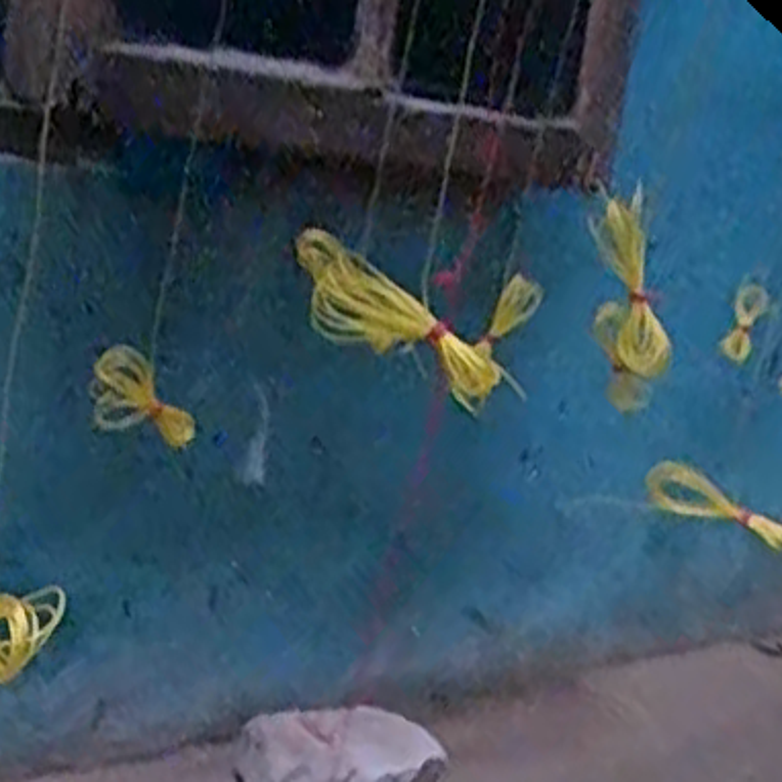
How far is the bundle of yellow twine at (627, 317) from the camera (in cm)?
64.3
